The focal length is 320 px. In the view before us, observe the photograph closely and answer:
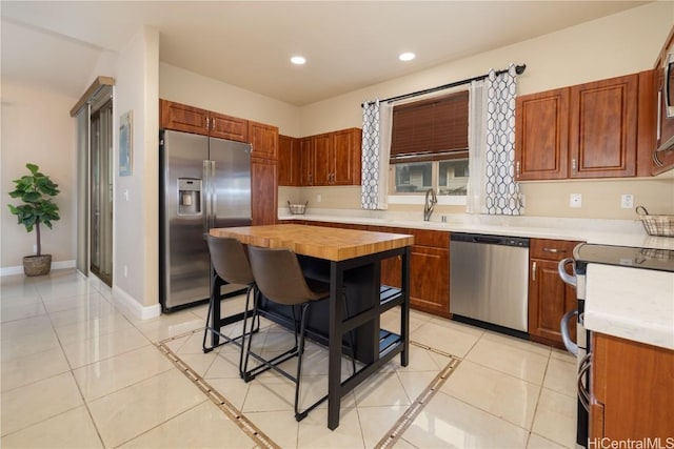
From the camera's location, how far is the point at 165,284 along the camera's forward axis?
315 cm

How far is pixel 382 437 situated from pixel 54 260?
19.7 ft

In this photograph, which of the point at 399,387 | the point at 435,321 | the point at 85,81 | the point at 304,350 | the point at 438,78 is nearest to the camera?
the point at 399,387

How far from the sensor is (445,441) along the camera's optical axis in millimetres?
1562

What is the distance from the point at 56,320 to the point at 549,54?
5.28 m

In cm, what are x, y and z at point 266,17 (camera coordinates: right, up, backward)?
(-62, 184, -280)

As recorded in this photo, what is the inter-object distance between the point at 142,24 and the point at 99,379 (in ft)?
9.77

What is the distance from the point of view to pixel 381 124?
4.16m

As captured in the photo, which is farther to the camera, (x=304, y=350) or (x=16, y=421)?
(x=304, y=350)

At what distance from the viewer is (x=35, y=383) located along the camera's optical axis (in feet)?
6.49

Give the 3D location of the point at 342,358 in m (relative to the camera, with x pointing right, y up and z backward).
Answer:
(0.04, -1.00, -2.36)

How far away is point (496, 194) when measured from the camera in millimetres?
3199

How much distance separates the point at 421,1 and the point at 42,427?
3691 mm

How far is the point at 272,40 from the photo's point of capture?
10.5 feet

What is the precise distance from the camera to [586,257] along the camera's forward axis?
4.92 feet

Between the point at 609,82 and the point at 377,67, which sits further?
the point at 377,67

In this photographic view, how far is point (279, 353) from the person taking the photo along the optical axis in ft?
7.94

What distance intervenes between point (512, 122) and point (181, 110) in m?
3.33

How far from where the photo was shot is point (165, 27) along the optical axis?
2.97 metres

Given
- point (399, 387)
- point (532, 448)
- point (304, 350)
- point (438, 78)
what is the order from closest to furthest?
point (532, 448) → point (399, 387) → point (304, 350) → point (438, 78)

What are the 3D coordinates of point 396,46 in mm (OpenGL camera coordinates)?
(618, 1849, -3285)

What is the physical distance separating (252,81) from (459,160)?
9.61 feet
